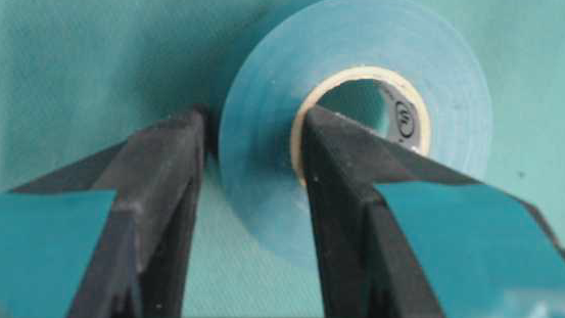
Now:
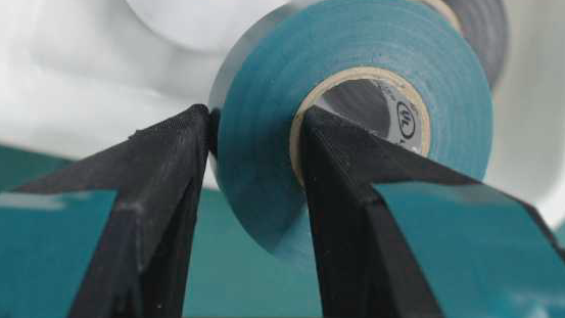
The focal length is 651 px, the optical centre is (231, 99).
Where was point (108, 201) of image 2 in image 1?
on the gripper
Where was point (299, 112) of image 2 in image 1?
moved
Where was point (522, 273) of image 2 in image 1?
on the gripper
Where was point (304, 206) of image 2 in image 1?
moved
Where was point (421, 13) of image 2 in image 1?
moved
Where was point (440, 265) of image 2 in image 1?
on the gripper
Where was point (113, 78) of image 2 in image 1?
out of view
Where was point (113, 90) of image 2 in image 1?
out of view
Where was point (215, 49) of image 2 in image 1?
out of view
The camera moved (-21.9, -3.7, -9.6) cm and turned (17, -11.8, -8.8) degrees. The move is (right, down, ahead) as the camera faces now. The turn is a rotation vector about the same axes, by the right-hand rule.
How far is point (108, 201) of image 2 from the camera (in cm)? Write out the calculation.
Match in image 1: it moves with the camera, so can't triangulate
Depth by eye ~ 8.6 cm
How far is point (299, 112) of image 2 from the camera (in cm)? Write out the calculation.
Match in image 1: it moved, so can't triangulate
Depth by eye ~ 13.7 cm
